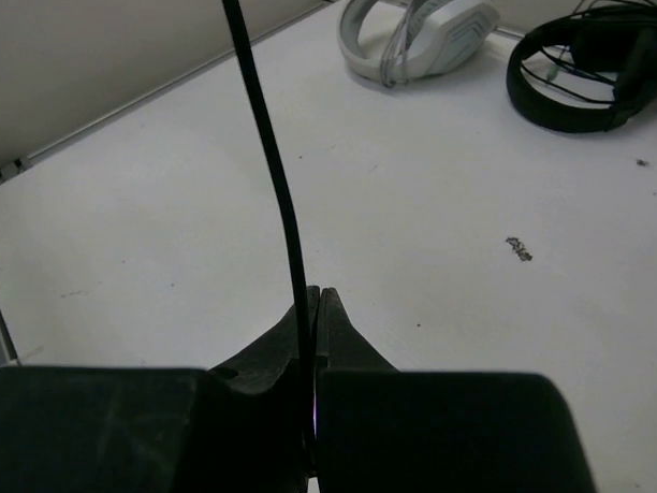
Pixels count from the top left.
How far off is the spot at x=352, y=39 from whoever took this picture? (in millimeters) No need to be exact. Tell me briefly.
The camera is 569 mm from the spot at x=352, y=39.
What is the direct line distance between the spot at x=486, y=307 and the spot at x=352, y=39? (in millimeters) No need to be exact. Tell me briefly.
My estimate is 417 mm.
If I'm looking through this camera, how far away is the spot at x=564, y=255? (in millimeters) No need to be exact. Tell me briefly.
353 mm.
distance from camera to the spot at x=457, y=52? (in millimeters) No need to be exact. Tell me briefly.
510 mm from the camera.
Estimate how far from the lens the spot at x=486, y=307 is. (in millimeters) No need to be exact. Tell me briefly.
I'd estimate 335 mm.
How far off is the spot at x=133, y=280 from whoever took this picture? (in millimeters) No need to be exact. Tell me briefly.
The camera is 416 mm from the spot at x=133, y=280.
